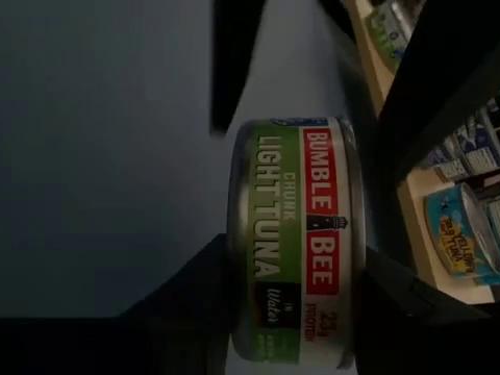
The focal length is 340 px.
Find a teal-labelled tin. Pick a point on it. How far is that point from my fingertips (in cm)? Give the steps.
Where the fingertips would meet: pixel (280, 247), depth ≈ 10.9 cm
Teal-labelled tin: pixel (466, 245), depth ≈ 27.9 cm
Forward = object depth − fingertip depth = 27.9 − 10.9 = 17.0 cm
Right of the fingertips ≈ 17.1 cm
Down from the fingertips ≈ 2.7 cm
Distance = √(forward² + right² + down²) = √(17.0² + 17.1² + 2.7²) = 24.3 cm
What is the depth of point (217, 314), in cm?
7.1
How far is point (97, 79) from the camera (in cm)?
15.8
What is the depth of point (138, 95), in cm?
17.2
